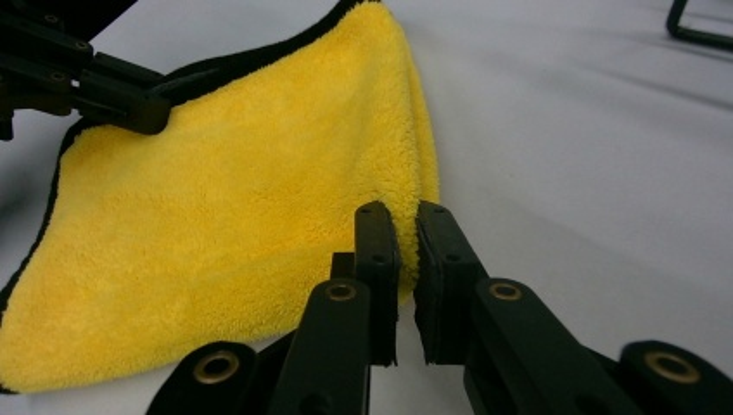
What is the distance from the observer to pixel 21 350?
0.165 meters

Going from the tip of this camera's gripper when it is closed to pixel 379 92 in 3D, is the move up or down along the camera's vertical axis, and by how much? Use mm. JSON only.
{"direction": "up", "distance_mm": 55}

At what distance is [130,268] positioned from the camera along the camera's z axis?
0.169m

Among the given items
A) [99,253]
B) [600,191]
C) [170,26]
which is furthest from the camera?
[170,26]

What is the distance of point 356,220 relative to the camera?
0.304 ft

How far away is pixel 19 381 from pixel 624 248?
243mm

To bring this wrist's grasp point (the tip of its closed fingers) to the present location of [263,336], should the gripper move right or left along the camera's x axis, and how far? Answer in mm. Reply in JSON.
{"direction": "left", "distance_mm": 43}

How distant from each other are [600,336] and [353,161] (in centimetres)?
9.9

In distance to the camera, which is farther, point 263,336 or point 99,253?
point 99,253

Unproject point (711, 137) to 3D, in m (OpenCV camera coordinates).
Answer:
(0.117, -0.024, 0.126)

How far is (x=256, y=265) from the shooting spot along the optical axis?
0.469ft

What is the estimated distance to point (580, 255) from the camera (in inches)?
4.80

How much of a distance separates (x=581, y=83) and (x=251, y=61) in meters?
0.160

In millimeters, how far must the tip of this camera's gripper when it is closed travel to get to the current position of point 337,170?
49

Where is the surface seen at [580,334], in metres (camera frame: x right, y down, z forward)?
(0.064, 0.038, 0.112)

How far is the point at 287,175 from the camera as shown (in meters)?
0.167

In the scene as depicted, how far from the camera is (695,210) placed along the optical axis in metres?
0.117

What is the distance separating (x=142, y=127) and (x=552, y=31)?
210mm

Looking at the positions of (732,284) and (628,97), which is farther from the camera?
(628,97)

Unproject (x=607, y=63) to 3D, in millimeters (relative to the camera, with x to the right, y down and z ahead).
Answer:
(99, -59, 152)

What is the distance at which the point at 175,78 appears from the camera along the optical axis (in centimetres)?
20.6

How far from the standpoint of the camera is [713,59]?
0.454ft

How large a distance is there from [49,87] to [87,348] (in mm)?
120

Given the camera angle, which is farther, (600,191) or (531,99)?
(531,99)

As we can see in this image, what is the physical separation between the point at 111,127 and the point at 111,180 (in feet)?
0.132

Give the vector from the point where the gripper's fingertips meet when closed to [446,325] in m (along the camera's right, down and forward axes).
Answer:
(0.008, 0.018, -0.035)

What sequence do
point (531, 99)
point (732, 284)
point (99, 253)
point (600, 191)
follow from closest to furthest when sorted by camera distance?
point (732, 284) → point (600, 191) → point (531, 99) → point (99, 253)
